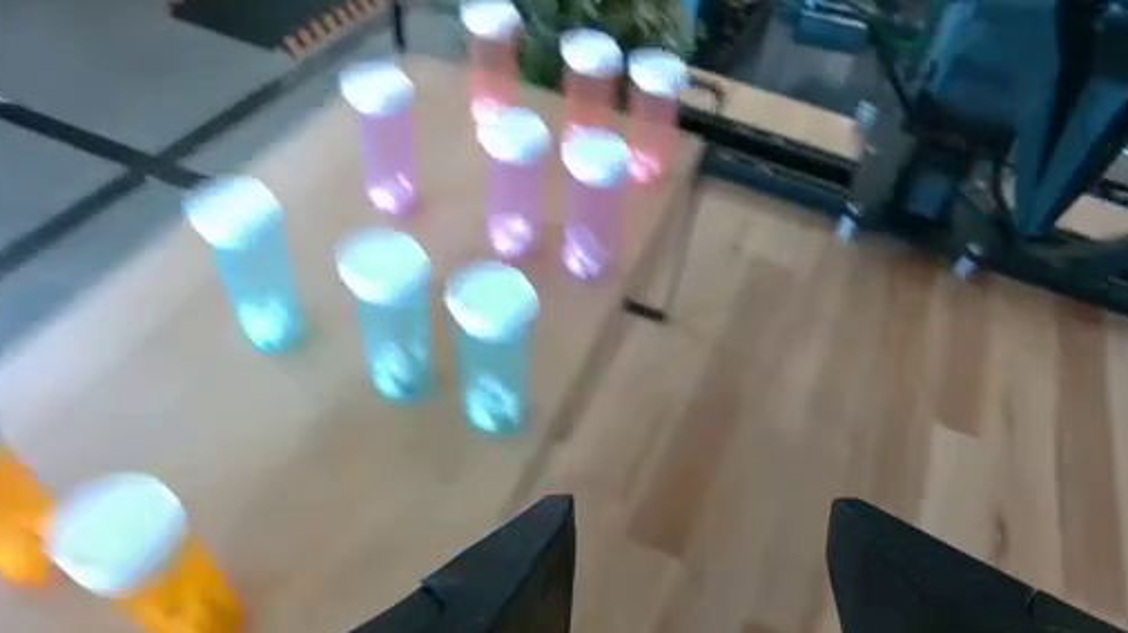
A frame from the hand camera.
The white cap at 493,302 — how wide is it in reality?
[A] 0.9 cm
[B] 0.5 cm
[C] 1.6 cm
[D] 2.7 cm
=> D
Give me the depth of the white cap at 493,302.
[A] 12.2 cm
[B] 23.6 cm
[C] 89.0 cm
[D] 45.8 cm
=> B
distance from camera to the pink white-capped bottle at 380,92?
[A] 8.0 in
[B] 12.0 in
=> B
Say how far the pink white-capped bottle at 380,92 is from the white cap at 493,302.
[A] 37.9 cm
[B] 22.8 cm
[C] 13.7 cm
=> C
